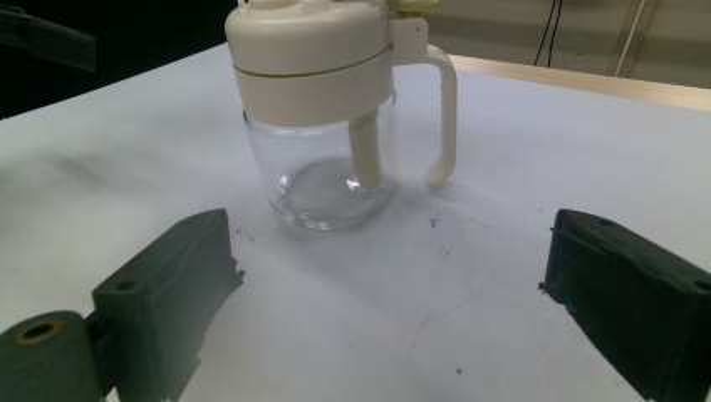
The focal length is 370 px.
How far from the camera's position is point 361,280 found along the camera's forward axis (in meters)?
0.184

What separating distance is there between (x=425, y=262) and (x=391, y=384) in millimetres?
66

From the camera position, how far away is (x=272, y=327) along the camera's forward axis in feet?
0.550

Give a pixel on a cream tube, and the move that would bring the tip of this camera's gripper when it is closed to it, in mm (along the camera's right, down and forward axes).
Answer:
(366, 151), offset (-3, -32, 75)

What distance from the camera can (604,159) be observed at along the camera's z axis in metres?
0.244

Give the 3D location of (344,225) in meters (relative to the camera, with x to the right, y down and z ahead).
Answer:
(-0.006, 0.015, 0.216)

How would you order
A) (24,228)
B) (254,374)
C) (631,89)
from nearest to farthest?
1. (254,374)
2. (24,228)
3. (631,89)

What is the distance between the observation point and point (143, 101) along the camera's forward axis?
409mm

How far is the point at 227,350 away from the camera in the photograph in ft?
0.526

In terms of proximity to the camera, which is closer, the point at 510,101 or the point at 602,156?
the point at 602,156

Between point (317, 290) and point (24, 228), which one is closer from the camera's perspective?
point (317, 290)

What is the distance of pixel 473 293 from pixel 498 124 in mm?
171

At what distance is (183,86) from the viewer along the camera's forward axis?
1.435ft

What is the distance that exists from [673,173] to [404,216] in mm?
171

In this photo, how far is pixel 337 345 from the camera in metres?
0.157

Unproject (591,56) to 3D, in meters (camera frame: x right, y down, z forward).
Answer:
(0.809, -0.495, 1.238)

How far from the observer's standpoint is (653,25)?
3.653 ft

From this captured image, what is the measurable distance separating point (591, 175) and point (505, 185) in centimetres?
5.6
